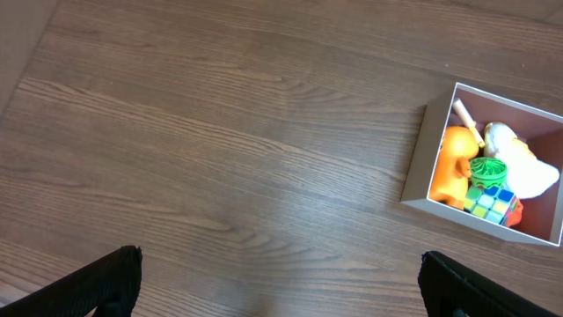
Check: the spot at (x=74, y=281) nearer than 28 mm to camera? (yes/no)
No

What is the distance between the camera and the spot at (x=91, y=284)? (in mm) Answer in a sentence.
The z-distance from the camera to the spot at (x=91, y=284) is 70 mm.

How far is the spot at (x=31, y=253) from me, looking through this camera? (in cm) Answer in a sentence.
From where the picture was taken, the spot at (x=31, y=253) is about 46.3 cm away.

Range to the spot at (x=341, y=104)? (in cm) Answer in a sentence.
The spot at (x=341, y=104) lies at roughly 52.5 cm from the camera.

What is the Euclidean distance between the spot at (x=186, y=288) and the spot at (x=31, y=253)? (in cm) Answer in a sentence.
Measured point to point, the spot at (x=186, y=288) and the spot at (x=31, y=253) are 26.3 cm apart.

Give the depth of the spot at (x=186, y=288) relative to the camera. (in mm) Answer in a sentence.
The camera is separated from the spot at (x=186, y=288) by 457 mm.

